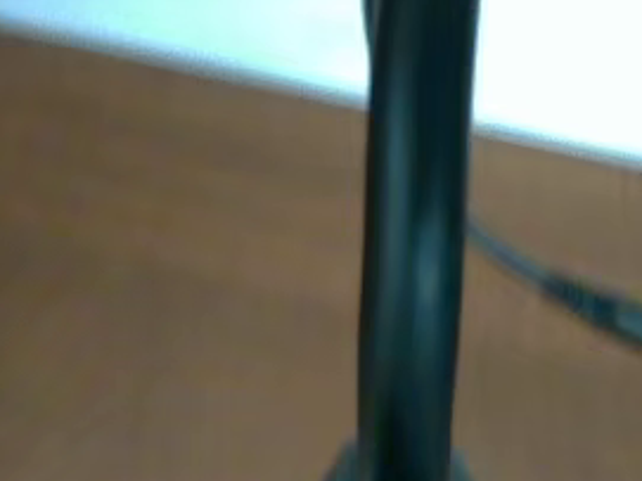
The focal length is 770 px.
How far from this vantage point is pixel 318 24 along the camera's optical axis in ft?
1.65

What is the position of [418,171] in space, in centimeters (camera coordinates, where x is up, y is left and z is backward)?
(0.5, -0.7, -5.6)

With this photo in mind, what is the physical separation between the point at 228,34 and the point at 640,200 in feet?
1.02

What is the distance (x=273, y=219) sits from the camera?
1.743ft

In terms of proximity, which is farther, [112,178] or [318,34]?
[112,178]

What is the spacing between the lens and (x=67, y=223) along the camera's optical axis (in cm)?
54.0

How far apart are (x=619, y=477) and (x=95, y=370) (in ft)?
1.08

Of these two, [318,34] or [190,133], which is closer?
[318,34]

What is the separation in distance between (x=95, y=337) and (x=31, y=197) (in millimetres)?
113

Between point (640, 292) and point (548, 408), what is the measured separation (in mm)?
102

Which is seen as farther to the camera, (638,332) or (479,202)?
(479,202)

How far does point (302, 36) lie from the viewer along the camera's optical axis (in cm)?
51.8

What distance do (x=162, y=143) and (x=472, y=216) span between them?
22.5cm

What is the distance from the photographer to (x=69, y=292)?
0.52 metres

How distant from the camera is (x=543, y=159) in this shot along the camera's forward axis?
533 millimetres

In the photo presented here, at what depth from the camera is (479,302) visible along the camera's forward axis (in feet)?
1.64

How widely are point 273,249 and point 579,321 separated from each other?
20.7cm

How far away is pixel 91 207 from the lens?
544 millimetres

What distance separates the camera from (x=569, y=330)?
19.20 inches

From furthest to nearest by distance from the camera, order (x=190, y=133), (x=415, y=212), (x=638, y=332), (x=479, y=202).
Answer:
(x=190, y=133)
(x=479, y=202)
(x=638, y=332)
(x=415, y=212)

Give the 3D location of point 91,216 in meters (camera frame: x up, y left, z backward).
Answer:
(0.017, 0.153, -0.541)

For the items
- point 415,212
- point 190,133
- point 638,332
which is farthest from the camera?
point 190,133

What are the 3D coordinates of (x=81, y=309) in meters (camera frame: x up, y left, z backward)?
(-0.043, 0.152, -0.518)
